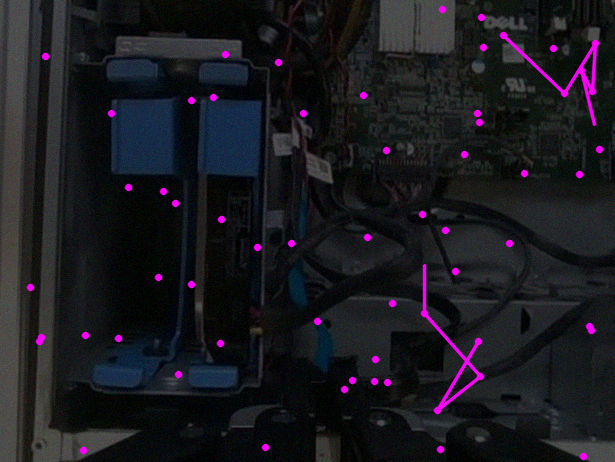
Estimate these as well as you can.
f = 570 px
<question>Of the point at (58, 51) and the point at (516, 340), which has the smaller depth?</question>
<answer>point at (58, 51)</answer>
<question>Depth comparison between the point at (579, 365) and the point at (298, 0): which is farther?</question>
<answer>point at (298, 0)</answer>
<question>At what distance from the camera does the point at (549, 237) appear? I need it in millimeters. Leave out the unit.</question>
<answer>361</answer>
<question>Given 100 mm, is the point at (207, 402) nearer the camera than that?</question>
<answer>no</answer>
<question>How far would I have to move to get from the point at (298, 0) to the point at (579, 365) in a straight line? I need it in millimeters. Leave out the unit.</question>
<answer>236</answer>
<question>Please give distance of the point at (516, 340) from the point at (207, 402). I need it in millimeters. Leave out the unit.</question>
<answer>145</answer>
